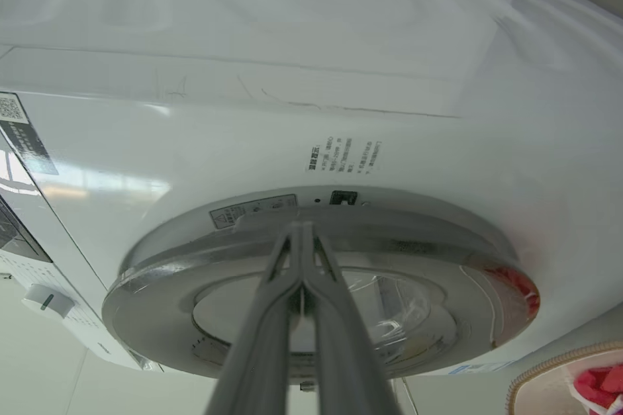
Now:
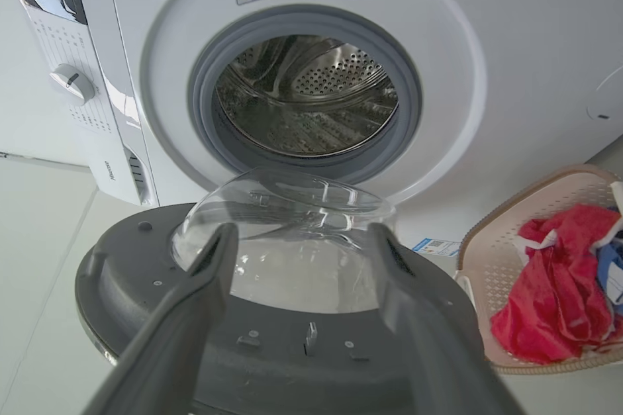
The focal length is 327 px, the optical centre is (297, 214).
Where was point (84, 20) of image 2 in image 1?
[48, 260]
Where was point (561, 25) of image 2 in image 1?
[602, 208]
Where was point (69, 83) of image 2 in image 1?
[43, 307]
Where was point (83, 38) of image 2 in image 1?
[51, 271]
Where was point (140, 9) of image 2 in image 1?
[107, 250]
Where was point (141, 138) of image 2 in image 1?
hidden
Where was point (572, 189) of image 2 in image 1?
out of view
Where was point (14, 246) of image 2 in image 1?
[18, 391]
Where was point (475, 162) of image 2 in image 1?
hidden
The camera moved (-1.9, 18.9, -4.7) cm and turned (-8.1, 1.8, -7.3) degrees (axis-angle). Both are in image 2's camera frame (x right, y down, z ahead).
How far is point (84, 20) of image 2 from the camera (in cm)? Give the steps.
Same point in image 1: (48, 260)
Lens distortion: small
Without the rotation = (48, 260) rotated by (8.1, -1.8, 7.3) degrees = (31, 181)
Disparity in y = 181 - 20 = 161 px
Pixels from centre = 181 - 214 = -33 px
Depth = (focal length × move down - pixels from centre × move ahead) / disparity = (327 × 18.9 - (-33) × (-4.7)) / 161 = (6180.3 - 155.1) / 161 = 6025.2 / 161 = 37.4 cm
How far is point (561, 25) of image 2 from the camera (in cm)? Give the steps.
Same point in image 1: (602, 208)
Lens distortion: too large to triangulate
Estimated depth ≈ 33.3 cm
